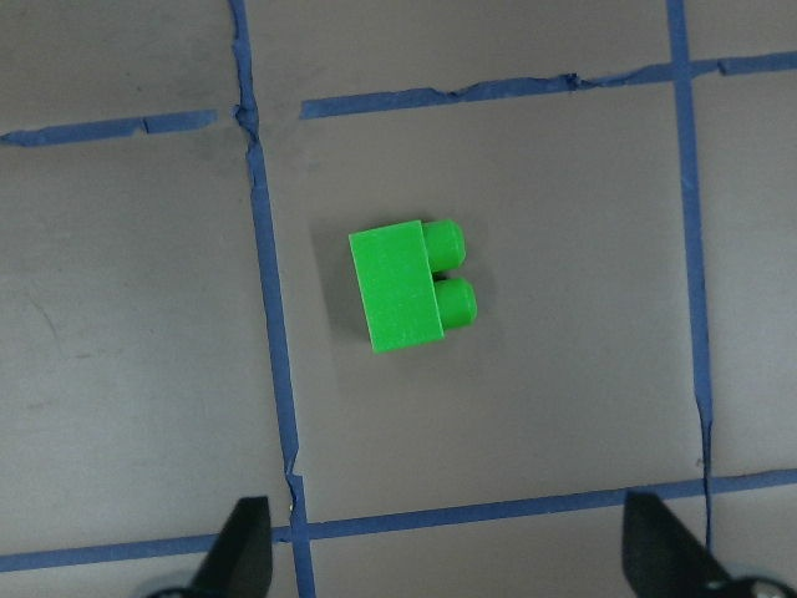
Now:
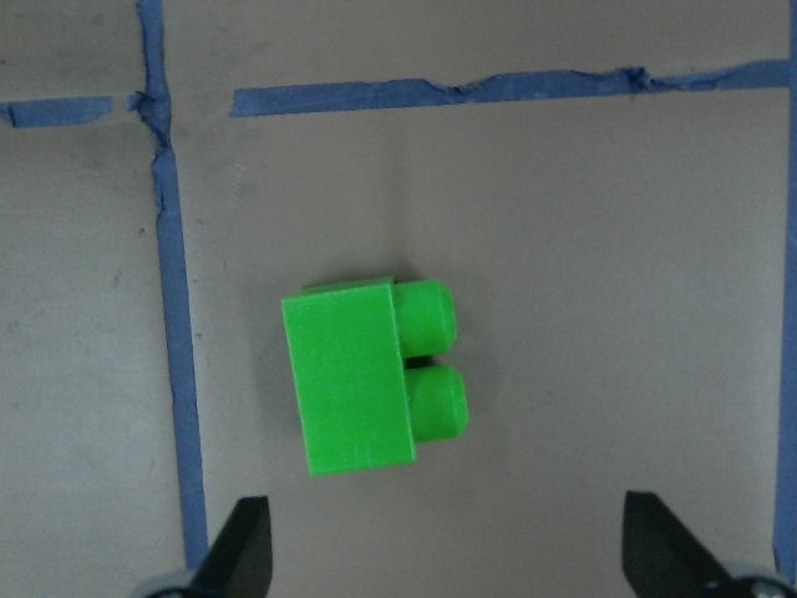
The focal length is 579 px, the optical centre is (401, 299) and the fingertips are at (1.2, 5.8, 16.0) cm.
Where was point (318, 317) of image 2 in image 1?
[373, 243]
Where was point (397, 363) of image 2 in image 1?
[428, 272]
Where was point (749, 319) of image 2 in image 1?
[661, 236]
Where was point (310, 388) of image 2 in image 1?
[371, 291]
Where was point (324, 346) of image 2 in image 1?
[379, 263]
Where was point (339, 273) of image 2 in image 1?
[380, 222]
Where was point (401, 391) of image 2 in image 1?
[431, 291]
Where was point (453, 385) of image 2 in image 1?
[466, 290]
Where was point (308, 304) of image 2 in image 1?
[366, 236]
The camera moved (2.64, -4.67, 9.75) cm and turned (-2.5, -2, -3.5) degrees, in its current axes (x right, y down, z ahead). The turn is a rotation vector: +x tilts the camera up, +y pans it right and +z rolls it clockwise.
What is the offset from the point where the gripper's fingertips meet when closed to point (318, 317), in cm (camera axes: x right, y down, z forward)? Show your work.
Match in image 1: (373, 243)
Lens distortion: small
Corrected for the turn = (373, 243) rotated by (2.5, 2, 3.5) degrees = (397, 216)
Parallax in y = 216 - 317 = -101 px
Pixels from centre = 216 - 299 = -83 px
Depth = (focal length × move down - pixels from centre × move ahead) / parallax = (579 × (-4.67) - (-83) × 9.75) / (-101) = (-2703.93 - (-809.25)) / (-101) = -1894.68 / (-101) = 18.8 cm
Right of the camera = (x - centre x) × depth / focal length = (318 - 401) × 18.8 / 579 = -2.7 cm
Down from the camera = (y - centre y) × depth / focal length = (317 - 299) × 18.8 / 579 = 0.6 cm
From the fingertips = (right, down, depth) - fingertips = (-2.7, 0.6, 18.8) - (1.2, 5.8, 16.0) = (-3.9, -5.2, 2.8) cm
Would closing now pinch that exact spot? no
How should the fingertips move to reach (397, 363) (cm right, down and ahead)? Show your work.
Match in image 1: (428, 272)
Lens distortion: small
Corrected for the turn = (428, 272) rotated by (2.5, 2, 3.5) degrees = (451, 249)
Parallax in y = 249 - 363 = -114 px
Pixels from centre = 249 - 299 = -50 px
Depth = (focal length × move down - pixels from centre × move ahead) / parallax = (579 × (-4.67) - (-50) × 9.75) / (-114) = (-2703.93 - (-487.5)) / (-114) = -2216.43 / (-114) = 19.4 cm
Right of the camera = (x - centre x) × depth / focal length = (397 - 401) × 19.4 / 579 = -0.1 cm
Down from the camera = (y - centre y) × depth / focal length = (363 - 299) × 19.4 / 579 = 2.1 cm
From the fingertips = (right, down, depth) - fingertips = (-0.1, 2.1, 19.4) - (1.2, 5.8, 16.0) = (-1.3, -3.7, 3.4) cm
Would closing now pinch that exact spot? no
